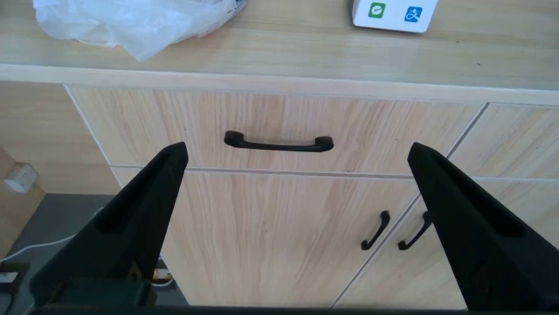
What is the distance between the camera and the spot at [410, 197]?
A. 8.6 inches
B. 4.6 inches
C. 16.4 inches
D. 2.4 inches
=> C.
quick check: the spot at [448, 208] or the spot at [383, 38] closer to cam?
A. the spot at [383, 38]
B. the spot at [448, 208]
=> B.
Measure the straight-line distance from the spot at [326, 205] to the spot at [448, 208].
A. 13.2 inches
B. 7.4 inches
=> A.
